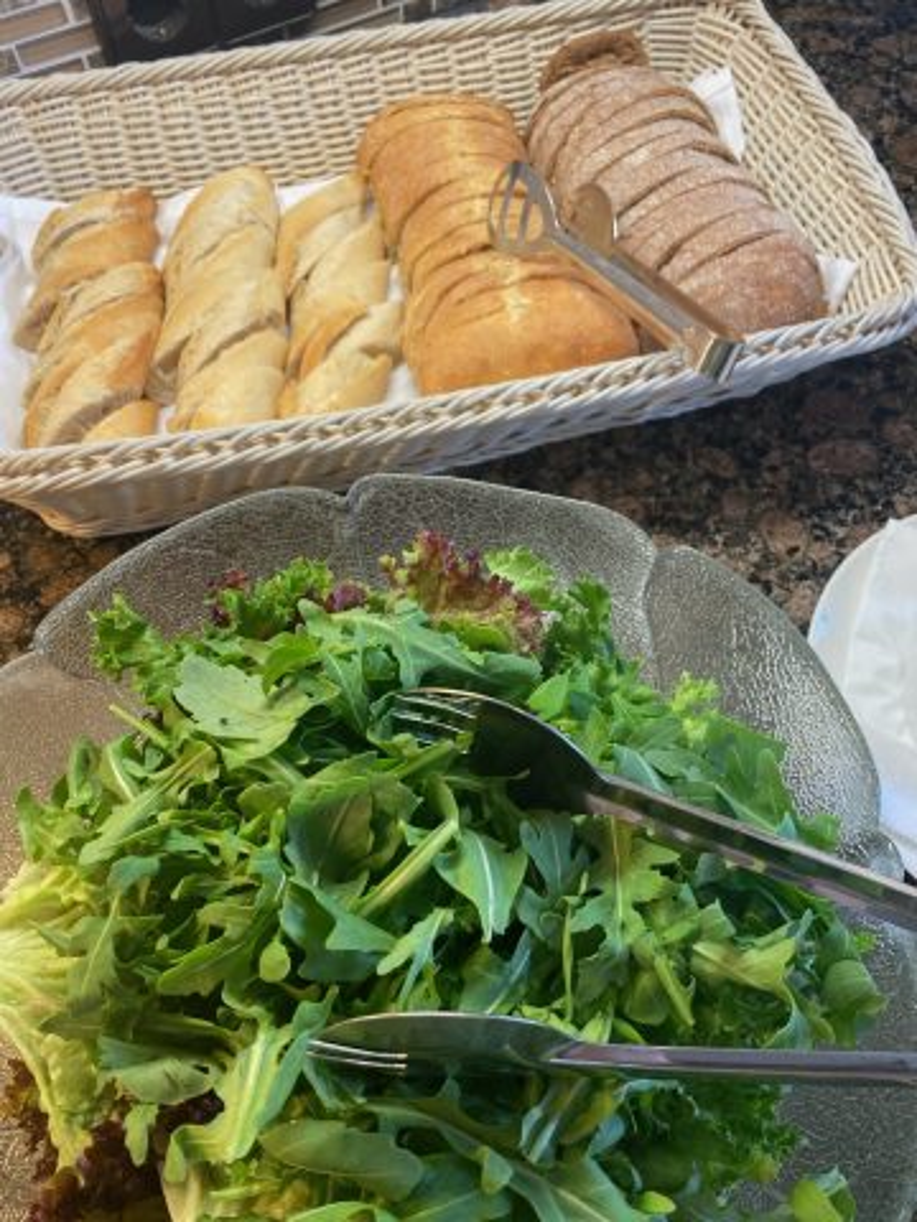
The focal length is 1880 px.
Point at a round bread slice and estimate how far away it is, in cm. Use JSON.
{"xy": [526, 337], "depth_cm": 110.1}
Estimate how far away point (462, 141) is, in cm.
122.6
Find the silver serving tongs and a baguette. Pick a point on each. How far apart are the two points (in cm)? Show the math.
Silver serving tongs: at (607, 266), depth ≈ 112.7 cm
Baguette: at (337, 304), depth ≈ 117.9 cm
Difference across the image ≈ 16.6 cm
Depth difference = 117.9 - 112.7 = 5.2 cm
Straight-line distance = √(difference across the image² + depth difference²) = √(16.6² + 5.2²) = 17.4 cm
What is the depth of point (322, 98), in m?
1.284
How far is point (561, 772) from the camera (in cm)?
79.2
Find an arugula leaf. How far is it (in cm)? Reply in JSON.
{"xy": [240, 706], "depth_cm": 79.9}
